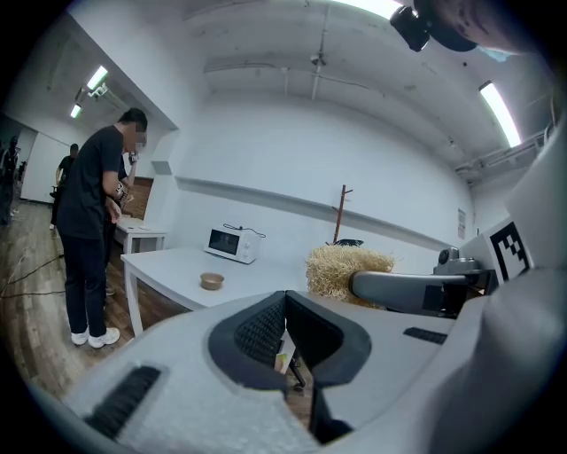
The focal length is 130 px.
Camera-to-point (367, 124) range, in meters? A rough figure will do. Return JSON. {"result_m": 1.4}
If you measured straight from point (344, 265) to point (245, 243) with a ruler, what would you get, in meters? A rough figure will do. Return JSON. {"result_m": 1.0}
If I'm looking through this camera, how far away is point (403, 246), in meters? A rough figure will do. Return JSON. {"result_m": 1.5}
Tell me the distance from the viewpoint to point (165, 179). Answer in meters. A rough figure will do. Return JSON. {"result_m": 1.5}
